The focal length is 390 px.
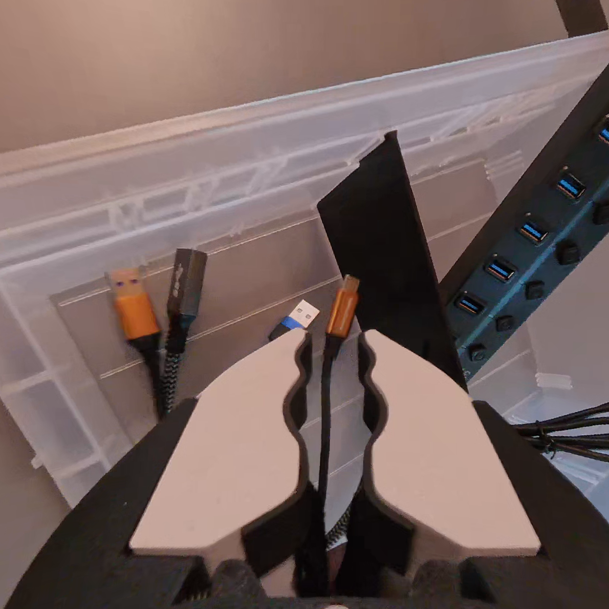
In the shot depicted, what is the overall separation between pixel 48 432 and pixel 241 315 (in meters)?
0.096

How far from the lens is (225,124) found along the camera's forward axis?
106 mm

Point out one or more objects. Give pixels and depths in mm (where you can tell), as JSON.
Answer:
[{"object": "orange plug", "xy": [341, 312], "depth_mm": 145}, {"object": "grey plug", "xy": [184, 292], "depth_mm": 178}, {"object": "blue plug", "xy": [298, 317], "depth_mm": 207}, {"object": "clear bin", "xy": [19, 215]}, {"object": "long black hub", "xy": [577, 205], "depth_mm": 178}, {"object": "black divider", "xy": [379, 256], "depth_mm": 180}]

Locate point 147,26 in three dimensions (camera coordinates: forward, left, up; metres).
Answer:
(0.198, 0.067, 0.118)

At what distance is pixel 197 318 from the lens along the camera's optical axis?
0.197 m

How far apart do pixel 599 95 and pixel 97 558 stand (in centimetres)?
22.7

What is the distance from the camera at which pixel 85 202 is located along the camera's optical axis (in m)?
0.113

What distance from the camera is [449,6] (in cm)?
26.2

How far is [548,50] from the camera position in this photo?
0.150m

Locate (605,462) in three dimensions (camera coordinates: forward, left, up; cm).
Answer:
(20.2, -17.3, -9.2)

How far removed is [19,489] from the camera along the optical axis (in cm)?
16.7

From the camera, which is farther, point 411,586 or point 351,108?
point 351,108

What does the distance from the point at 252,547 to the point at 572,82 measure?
234mm

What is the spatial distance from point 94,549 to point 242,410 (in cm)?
3.8

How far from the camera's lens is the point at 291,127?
4.70 inches

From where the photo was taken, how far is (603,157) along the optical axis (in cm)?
16.9
